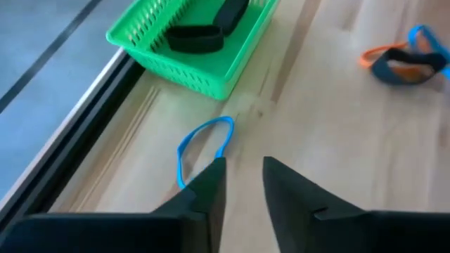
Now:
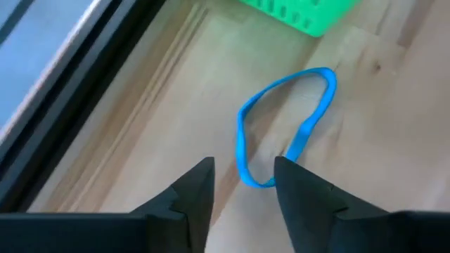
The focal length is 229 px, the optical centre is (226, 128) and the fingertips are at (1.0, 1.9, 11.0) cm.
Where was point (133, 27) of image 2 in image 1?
[115, 100]
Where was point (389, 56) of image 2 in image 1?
[266, 107]
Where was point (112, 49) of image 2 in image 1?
[102, 114]
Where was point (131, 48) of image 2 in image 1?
[113, 113]
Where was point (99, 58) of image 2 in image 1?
[93, 120]
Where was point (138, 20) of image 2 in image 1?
[118, 96]
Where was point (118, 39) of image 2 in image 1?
[105, 108]
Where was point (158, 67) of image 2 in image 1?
[129, 124]
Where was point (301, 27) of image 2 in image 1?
[212, 95]
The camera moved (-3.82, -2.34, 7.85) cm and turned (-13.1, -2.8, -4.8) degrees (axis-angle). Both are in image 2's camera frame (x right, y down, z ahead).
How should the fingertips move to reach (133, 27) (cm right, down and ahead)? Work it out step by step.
In image 1: (115, 100)
Lens distortion: small, but the parallax is too slight for a reliable depth
Depth ≈ 13.1 cm
Right of the camera = (x − centre x) × depth / focal length = (133 − 226) × 13.1 / 229 = -5.3 cm
Down from the camera = (y − centre y) × depth / focal length = (27 − 128) × 13.1 / 229 = -5.8 cm
Offset = (right, down, depth) − fingertips = (-5.3, -5.8, 13.1) − (1.0, 1.9, 11.0) = (-6.3, -7.7, 2.1) cm
Would closing now pinch that exact spot? no
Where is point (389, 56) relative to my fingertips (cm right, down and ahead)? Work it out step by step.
In image 1: (266, 107)
Lens distortion: small
Corrected for the turn = (266, 107) rotated by (13.1, 2.8, 4.8) degrees = (284, 56)
Shift in x = 284 − 389 = -105 px
Pixels from centre = 284 − 226 = 58 px
Depth = (focal length × move right − pixels from centre × move ahead) / shift = (229 × (-3.82) − 58 × 7.85) / (-105) = (-874.78 − 455.3) / (-105) = -1330.08 / (-105) = 12.7 cm
Right of the camera ≈ 9.2 cm
Down from the camera ≈ -4.1 cm
Offset = (right, down, depth) − fingertips = (9.2, -4.1, 12.7) − (1.0, 1.9, 11.0) = (8.2, -6.0, 1.7) cm
Would closing now pinch that exact spot? no
